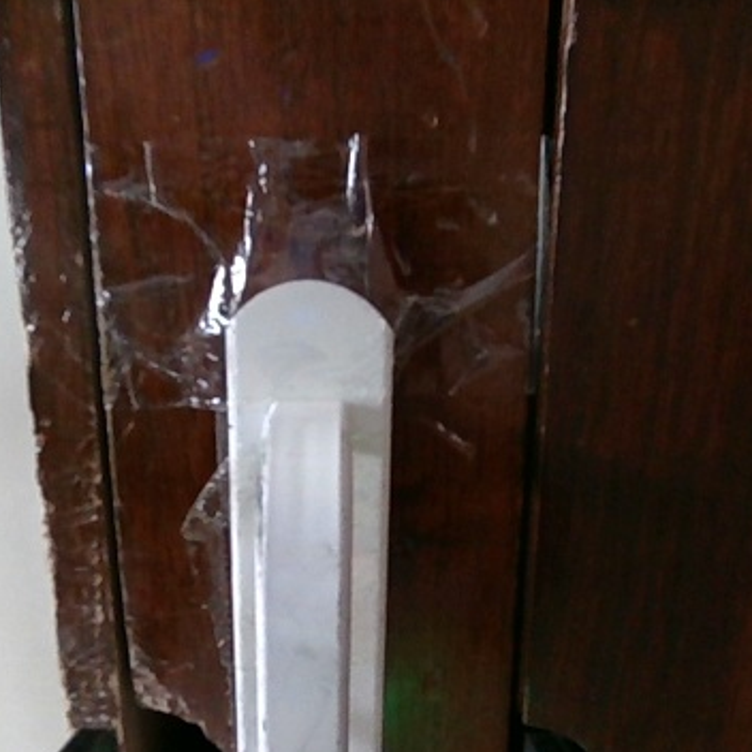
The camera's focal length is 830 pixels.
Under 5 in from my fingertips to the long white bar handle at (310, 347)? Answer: Yes
